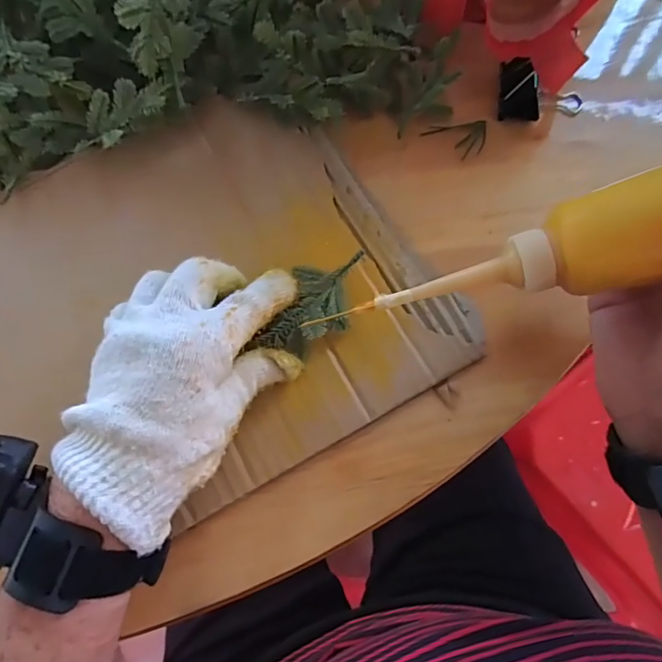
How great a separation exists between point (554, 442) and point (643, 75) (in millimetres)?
368

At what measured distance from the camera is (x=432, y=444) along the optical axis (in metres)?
0.287

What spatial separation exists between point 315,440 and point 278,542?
0.190 feet

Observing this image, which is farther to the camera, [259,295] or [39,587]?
[259,295]

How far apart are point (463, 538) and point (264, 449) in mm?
278

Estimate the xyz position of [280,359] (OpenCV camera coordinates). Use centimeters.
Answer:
(-2.8, 1.6, 27.5)

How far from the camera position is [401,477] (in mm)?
278

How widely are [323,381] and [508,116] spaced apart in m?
0.236

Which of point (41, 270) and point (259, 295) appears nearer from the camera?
point (259, 295)

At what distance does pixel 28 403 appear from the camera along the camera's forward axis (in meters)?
0.294

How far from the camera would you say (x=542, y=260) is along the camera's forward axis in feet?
0.757

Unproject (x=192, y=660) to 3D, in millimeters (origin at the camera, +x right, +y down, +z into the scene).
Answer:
(-118, 281, 425)

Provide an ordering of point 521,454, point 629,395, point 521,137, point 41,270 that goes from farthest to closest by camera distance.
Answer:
1. point 521,454
2. point 521,137
3. point 41,270
4. point 629,395

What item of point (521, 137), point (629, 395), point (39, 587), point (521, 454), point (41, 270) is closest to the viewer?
point (39, 587)

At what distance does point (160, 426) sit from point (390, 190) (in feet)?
0.719

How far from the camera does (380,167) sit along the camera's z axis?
1.149 ft

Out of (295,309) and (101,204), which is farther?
(101,204)

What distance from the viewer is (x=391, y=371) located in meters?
0.295

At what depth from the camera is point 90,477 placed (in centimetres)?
21.1

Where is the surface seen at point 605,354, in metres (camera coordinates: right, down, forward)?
(0.147, 0.013, 0.267)

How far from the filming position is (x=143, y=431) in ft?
0.708

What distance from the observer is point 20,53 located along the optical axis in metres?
0.326

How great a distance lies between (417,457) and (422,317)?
0.084 meters
